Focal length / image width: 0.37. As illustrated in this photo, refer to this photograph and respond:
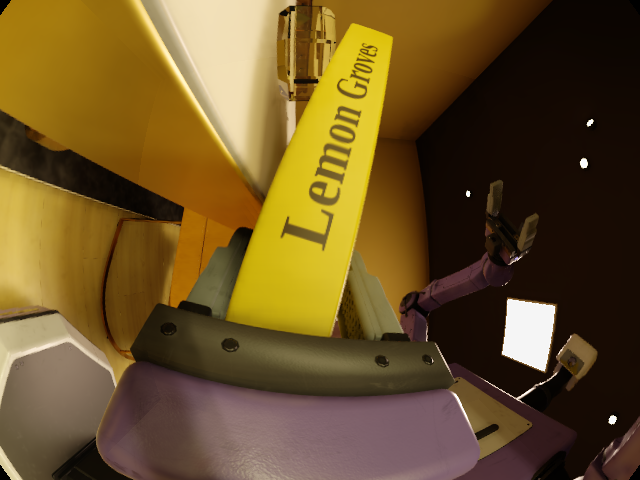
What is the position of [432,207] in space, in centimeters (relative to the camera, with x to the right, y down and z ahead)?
(165.3, -47.8, 317.3)

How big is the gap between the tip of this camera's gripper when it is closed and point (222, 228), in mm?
637

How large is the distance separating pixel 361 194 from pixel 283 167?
0.032m

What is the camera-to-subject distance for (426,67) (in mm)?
1792

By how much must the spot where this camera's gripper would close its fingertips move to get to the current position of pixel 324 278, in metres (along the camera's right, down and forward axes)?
(0.017, 0.002, -0.072)

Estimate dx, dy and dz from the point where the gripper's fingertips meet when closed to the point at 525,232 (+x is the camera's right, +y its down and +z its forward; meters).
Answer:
(0.362, -0.024, 0.138)

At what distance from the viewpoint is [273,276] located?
7.8 centimetres

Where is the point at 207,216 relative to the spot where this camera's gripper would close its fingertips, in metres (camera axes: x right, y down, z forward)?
(-0.053, -0.026, -0.019)

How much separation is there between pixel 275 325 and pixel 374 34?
0.209 metres

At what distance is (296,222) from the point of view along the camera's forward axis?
8.4 cm

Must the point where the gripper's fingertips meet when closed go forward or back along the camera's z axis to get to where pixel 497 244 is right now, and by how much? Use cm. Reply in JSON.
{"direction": "forward", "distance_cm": 21.6}

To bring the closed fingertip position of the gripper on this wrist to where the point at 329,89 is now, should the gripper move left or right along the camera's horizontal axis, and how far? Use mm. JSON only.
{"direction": "right", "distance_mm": 21}

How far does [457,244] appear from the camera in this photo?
8.538 ft

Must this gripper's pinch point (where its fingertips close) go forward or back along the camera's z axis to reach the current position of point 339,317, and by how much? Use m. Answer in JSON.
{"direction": "back", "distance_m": 0.027}

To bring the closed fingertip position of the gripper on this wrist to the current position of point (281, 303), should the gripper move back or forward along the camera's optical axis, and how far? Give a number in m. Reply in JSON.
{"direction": "back", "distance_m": 0.077}

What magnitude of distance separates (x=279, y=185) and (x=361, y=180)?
0.033 m

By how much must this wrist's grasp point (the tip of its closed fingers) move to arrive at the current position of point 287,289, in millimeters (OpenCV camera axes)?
(5, 6, -75)

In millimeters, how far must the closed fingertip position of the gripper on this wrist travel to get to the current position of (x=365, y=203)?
3272

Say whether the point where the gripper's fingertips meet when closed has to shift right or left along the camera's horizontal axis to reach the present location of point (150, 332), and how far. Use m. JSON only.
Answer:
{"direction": "left", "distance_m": 0.028}

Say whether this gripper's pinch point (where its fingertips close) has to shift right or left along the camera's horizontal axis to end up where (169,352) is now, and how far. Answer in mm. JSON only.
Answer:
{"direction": "left", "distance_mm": 21}
